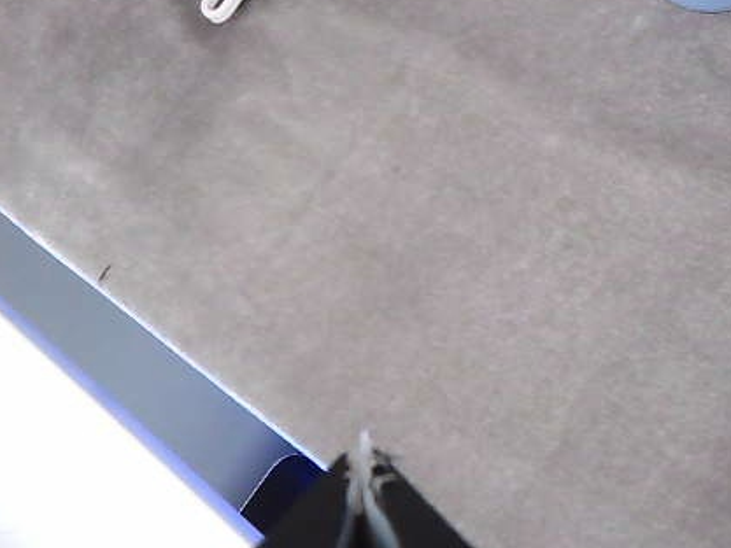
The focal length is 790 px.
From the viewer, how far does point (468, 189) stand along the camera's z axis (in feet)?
1.080

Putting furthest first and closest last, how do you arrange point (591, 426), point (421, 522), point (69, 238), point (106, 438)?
point (69, 238) → point (106, 438) → point (591, 426) → point (421, 522)

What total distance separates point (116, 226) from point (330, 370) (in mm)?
138

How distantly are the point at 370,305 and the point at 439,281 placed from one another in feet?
0.100

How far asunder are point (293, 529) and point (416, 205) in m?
0.246

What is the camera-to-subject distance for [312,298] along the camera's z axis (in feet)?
1.112

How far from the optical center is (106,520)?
13.85 inches

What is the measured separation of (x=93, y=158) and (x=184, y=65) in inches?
2.58

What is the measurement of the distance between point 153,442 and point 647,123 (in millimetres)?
255

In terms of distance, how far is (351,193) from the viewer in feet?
1.140

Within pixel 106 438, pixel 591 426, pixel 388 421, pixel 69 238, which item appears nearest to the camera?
pixel 591 426

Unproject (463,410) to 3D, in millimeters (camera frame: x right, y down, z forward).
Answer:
(38, 53, 302)

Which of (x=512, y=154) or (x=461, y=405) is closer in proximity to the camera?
(x=461, y=405)

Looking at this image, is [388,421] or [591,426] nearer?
[591,426]

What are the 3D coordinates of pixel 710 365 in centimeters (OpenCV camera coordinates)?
(12.1, 3.2, 27.7)

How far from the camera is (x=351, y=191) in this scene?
1.141 feet

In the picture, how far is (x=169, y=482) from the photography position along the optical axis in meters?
0.351

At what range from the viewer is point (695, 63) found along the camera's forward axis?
1.022 feet

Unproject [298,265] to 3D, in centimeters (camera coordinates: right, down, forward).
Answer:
(-2.9, -0.4, 34.6)

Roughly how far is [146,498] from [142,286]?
98 millimetres

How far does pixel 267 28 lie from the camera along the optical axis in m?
0.391

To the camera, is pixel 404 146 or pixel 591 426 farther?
pixel 404 146

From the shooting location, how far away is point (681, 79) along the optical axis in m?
0.312
